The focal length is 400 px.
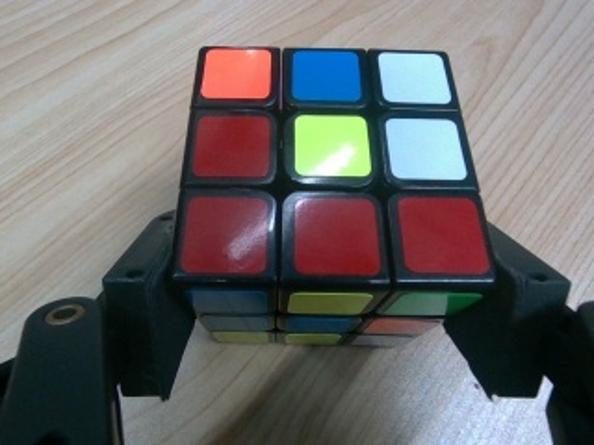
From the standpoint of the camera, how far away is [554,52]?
0.177m

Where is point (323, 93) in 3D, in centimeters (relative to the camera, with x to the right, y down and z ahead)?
(0.5, -2.6, 8.3)

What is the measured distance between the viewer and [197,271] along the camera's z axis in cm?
6.7

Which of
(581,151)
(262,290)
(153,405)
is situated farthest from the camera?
(581,151)

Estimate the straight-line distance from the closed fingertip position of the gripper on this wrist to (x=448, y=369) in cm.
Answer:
5.2

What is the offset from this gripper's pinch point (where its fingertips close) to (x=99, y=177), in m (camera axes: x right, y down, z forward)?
(-0.073, -0.023, 0.022)

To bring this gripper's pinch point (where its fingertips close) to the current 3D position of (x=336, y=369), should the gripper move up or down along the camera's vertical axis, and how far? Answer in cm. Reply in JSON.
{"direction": "down", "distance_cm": 3.4}

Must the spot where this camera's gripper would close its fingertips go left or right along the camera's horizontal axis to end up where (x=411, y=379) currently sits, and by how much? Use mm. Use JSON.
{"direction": "right", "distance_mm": 28}

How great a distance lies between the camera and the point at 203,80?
0.274 feet

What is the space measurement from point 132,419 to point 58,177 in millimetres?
84

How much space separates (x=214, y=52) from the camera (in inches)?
3.42

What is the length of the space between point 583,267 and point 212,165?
0.413 feet

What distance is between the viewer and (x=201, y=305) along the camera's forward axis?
0.074 meters

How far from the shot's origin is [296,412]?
0.357 feet

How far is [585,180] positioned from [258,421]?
0.139 m

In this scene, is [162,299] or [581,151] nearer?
[162,299]

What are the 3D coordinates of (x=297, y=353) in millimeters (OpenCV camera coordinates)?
(0, 38, 116)

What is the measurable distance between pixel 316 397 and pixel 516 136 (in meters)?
0.121

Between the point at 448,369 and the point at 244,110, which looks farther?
the point at 448,369

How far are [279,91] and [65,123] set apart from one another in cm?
10.3

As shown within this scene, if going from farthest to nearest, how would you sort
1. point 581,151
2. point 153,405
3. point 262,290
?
point 581,151, point 153,405, point 262,290

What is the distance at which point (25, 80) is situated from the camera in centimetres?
15.2

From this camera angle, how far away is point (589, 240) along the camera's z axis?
0.138m

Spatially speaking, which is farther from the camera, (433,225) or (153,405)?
(153,405)

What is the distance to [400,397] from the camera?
0.369 ft

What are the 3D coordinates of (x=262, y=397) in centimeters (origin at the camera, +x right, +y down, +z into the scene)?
(-1.0, 4.8, 11.0)
